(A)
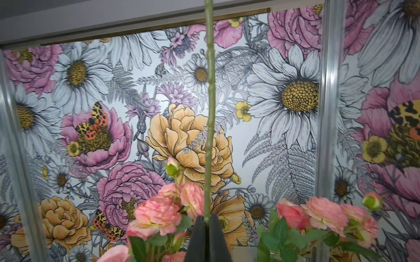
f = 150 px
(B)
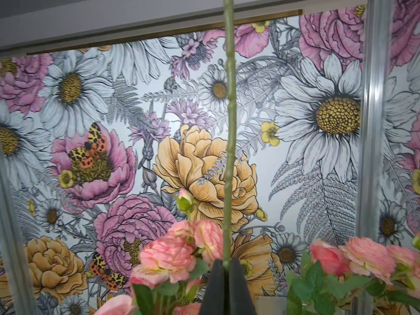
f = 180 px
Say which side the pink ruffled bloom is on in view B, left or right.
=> Left.
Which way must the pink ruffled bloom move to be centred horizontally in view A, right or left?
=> Right.
